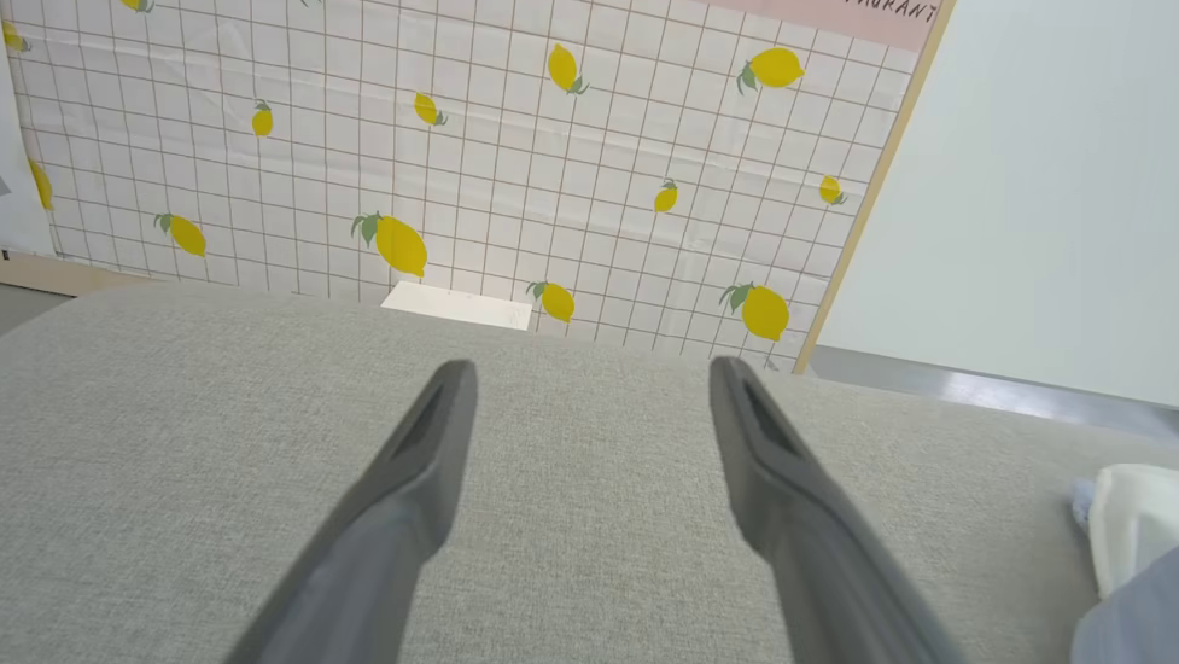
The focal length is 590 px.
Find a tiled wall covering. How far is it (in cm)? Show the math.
Pixel: (525, 180)
Edges: (13, 66), (862, 194)
Apparent span = √((862 − 13)² + (194 − 66)²) = 859 px
True span ≈ 124.6 cm
Depth = focal length × true span ÷ apparent span = 590 × 124.6 ÷ 859 = 85.6 cm
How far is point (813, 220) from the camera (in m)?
0.885
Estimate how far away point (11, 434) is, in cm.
26.9
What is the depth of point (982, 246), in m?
1.071
